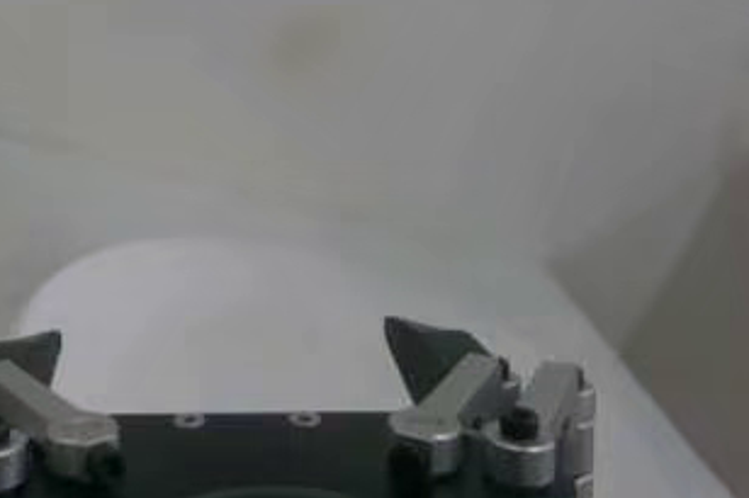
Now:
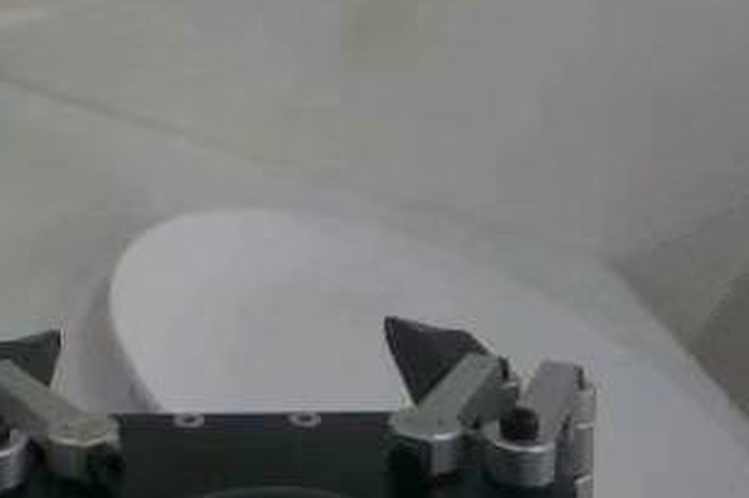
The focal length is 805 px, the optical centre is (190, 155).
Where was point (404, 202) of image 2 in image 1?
[339, 218]
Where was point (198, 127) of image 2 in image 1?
[131, 154]
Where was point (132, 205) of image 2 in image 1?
[59, 240]
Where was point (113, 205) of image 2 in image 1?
[38, 242]
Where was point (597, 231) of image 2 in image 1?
[527, 236]
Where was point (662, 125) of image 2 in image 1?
[582, 129]
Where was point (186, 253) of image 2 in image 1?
[104, 291]
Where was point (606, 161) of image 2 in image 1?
[531, 167]
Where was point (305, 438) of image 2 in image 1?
on the gripper
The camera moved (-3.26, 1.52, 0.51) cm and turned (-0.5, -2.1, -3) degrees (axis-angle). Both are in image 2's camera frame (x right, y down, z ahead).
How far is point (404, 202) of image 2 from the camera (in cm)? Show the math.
In image 1: (339, 218)
Lens distortion: small
With the camera's turn undone = (339, 218) rotated by (0.5, 2.1, 3) degrees = (366, 220)
Shift in x = 366 - 404 = -38 px
Pixels from centre = 366 - 190 = 176 px
Depth = (focal length * move right - pixels from centre * move ahead) / shift = (805 * (-3.26) - 176 * 0.51) / (-38) = (-2624.3 - 89.76) / (-38) = -2714.06 / (-38) = 71.4 cm
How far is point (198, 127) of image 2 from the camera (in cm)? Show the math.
In image 1: (131, 154)
Lens distortion: small
With the camera's turn undone = (131, 154) rotated by (0.5, 2.1, 3) degrees = (161, 145)
Shift in x = 161 - 198 = -37 px
Pixels from centre = 161 - 190 = -29 px
Depth = (focal length * move right - pixels from centre * move ahead) / shift = (805 * (-3.26) - (-29) * 0.51) / (-37) = (-2624.3 - (-14.79)) / (-37) = -2609.51 / (-37) = 70.5 cm
